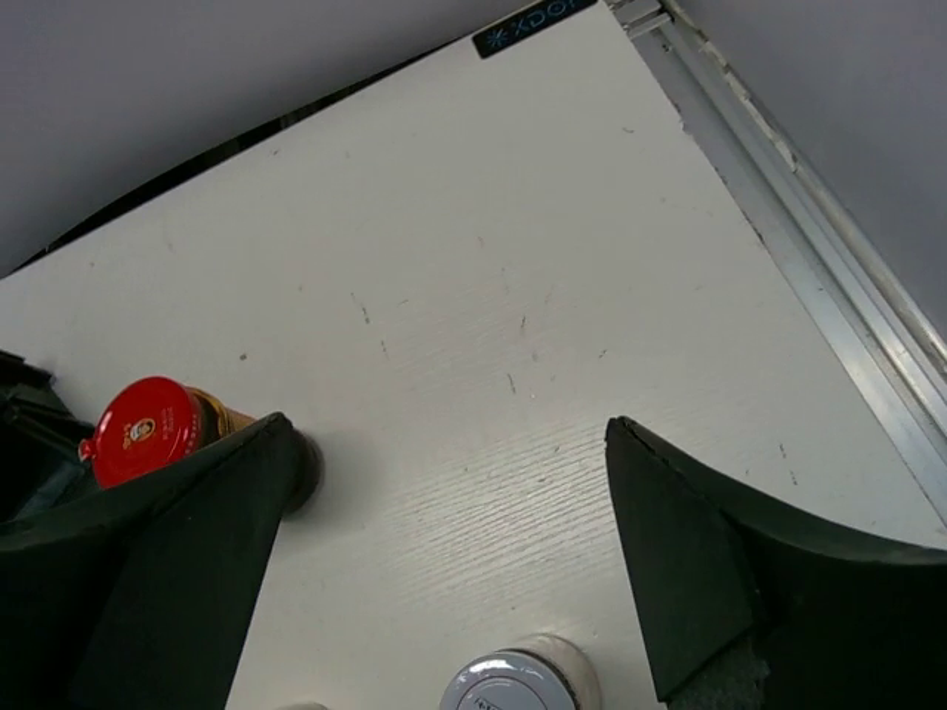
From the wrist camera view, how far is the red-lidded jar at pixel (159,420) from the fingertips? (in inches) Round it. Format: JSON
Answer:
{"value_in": 9}
